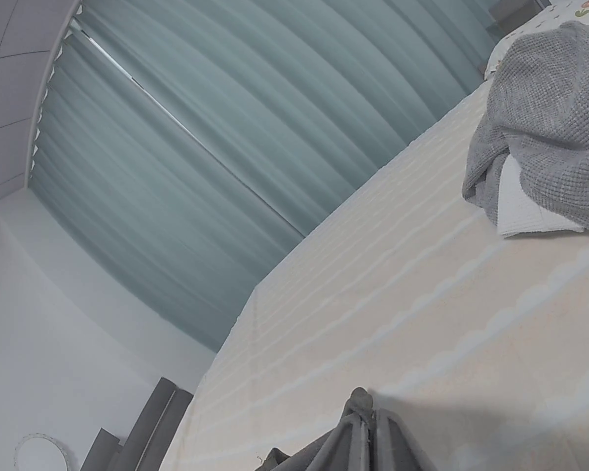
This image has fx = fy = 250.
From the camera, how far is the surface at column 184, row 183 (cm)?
Somewhere near 169.1 cm.

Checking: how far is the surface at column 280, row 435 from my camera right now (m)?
Depth: 0.260 m.

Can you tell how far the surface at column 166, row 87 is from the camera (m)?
1.443 m or so.

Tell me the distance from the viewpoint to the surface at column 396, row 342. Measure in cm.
The depth is 21.9 cm.

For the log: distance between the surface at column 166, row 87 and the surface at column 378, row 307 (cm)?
~175.8 cm

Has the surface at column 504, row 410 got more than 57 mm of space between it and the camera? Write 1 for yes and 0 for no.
1

